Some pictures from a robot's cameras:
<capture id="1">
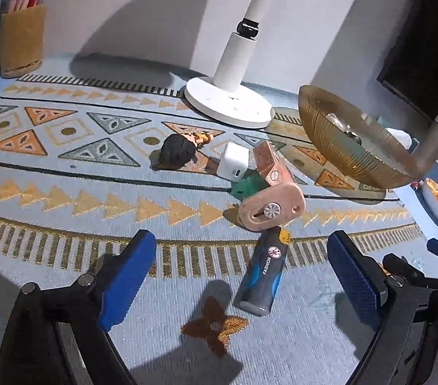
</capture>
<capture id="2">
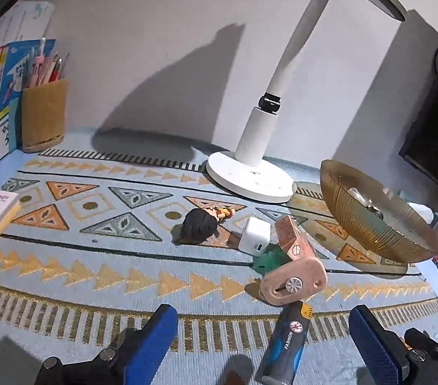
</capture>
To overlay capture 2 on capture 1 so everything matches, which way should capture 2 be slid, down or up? up
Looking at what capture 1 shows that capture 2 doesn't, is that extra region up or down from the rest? down
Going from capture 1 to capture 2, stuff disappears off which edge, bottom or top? bottom
